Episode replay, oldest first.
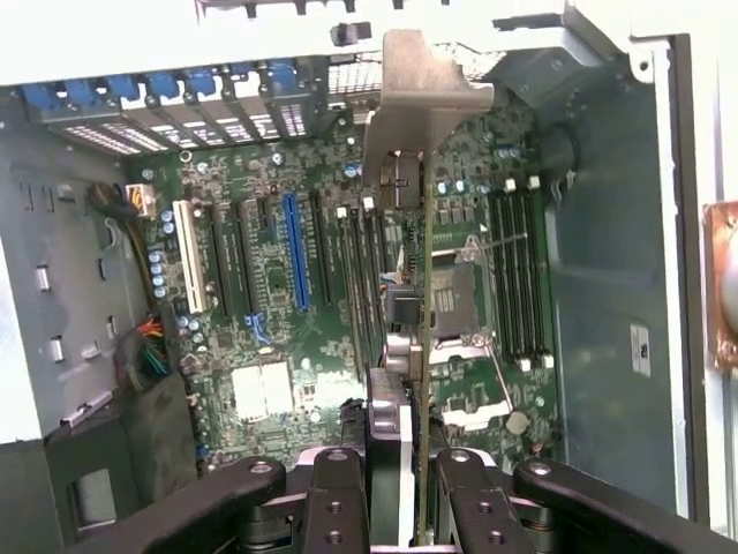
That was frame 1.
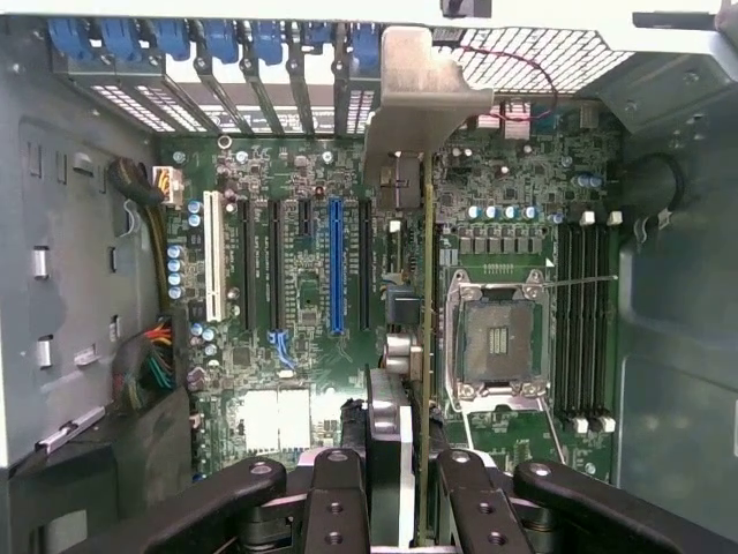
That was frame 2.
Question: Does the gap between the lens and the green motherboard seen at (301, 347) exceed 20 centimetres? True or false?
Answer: True.

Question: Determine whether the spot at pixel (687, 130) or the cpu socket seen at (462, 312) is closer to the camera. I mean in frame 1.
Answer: The spot at pixel (687, 130).

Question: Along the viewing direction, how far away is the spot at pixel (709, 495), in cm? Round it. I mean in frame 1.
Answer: 25 centimetres.

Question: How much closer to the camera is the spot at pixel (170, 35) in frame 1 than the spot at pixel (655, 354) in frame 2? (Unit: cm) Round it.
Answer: 9 centimetres.

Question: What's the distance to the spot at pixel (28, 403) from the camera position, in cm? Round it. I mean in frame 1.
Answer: 22 centimetres.

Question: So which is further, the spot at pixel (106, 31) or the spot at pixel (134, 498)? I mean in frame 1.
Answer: The spot at pixel (134, 498).

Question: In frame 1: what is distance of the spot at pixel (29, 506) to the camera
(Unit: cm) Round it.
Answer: 22 centimetres.

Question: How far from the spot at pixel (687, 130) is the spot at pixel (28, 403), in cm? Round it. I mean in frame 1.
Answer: 35 centimetres.

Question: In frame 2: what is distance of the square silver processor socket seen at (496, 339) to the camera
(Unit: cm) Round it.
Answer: 33 centimetres.

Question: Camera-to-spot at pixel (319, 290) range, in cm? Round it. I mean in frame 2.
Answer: 32 centimetres.

